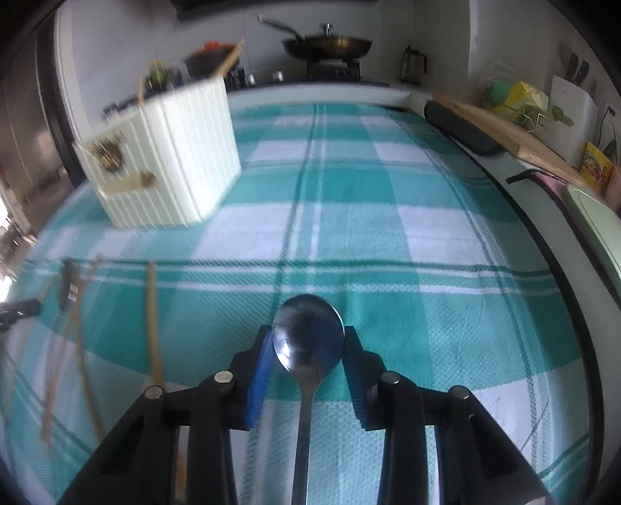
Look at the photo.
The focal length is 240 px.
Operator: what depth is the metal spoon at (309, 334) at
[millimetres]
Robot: About 104 mm.
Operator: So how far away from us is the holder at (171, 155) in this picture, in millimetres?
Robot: Approximately 155 mm.
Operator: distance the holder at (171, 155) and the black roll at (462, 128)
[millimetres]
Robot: Around 411 mm, point to point.
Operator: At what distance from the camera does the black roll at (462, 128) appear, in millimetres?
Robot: I'd say 279 mm.
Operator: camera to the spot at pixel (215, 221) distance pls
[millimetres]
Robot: Around 213 mm.
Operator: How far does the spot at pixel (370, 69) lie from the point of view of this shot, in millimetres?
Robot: Roughly 786 mm from the viewpoint.
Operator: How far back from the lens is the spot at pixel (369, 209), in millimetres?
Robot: Approximately 209 mm.
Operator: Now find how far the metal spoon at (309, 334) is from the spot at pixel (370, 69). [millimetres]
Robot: I'd say 1205 mm.
